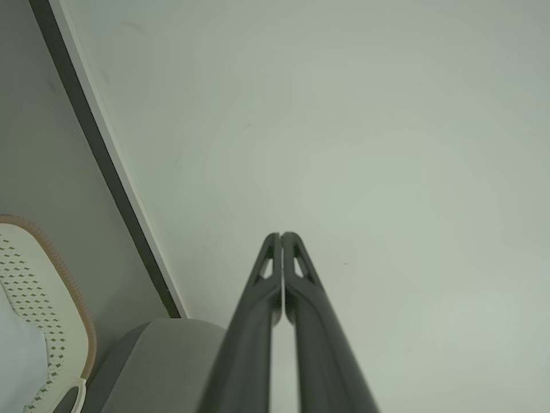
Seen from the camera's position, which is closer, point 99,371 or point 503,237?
point 99,371

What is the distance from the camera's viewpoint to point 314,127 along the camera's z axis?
0.61 metres

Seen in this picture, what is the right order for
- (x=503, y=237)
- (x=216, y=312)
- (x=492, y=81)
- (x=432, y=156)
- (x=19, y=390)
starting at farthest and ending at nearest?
(x=216, y=312), (x=503, y=237), (x=432, y=156), (x=492, y=81), (x=19, y=390)

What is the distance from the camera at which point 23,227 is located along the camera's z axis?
352 mm

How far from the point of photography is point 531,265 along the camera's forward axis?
0.75 m

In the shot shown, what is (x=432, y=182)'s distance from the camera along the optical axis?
655 millimetres

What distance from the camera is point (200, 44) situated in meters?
0.55

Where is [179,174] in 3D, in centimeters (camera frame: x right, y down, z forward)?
(-23.7, -8.1, 69.9)

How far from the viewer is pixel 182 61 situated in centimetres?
56.9

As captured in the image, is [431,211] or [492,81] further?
[431,211]

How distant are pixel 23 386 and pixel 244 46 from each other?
686 millimetres

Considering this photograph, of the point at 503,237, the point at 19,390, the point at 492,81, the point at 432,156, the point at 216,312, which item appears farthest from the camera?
the point at 216,312

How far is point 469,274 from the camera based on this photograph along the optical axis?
0.79 m

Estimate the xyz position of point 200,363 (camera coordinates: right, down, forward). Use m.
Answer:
(-0.159, 0.336, 0.578)

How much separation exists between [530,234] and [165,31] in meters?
0.98

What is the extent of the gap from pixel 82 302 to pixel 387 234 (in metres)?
0.69

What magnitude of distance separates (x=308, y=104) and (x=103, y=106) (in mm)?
456

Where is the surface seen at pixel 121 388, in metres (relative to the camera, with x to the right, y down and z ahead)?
(-0.311, 0.368, 0.539)

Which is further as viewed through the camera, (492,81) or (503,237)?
(503,237)

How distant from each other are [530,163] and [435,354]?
0.75m

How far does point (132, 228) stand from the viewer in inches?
31.21

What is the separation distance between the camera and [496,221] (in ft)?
2.26

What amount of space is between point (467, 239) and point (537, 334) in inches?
21.37
